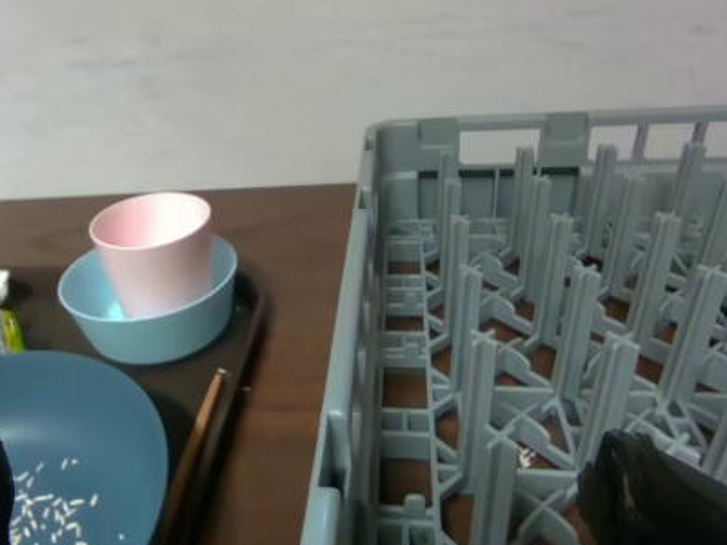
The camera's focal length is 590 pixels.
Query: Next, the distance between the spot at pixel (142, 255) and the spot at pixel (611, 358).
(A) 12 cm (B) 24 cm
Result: B
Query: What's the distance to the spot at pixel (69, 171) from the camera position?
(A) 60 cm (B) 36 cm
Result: A
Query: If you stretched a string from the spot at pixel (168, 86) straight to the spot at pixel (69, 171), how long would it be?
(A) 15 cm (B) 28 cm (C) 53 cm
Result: A
